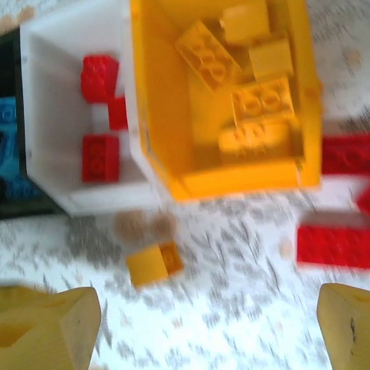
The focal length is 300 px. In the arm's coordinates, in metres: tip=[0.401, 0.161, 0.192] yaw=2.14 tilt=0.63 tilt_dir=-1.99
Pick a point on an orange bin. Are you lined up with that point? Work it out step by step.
Orange bin: pixel (150, 116)
Where the gripper would land if lowered straight down: (284, 240)
Gap right in the picture ≈ -0.083 m
Gap up in the picture ≈ 0.098 m
Picture right, in the arm's axes = (cos(yaw), sin(yaw)) = (cos(2.14), sin(2.14)) = (-0.539, 0.842)
Picture up, in the arm's axes = (-sin(yaw), cos(yaw)) = (-0.842, -0.539)
Move = gap right × picture right + gap up × picture up = -0.083 × (-0.539, 0.842) + 0.098 × (-0.842, -0.539) = (-0.038, -0.123) m
Goal = tip + move = (0.401, 0.161) + (-0.038, -0.123) = (0.363, 0.038) m
Distance to move = √((-0.038)² + (-0.123)²) = 0.129 m
Lined up (within 0.02 m)? 0.129 ≥ 0.02, so no
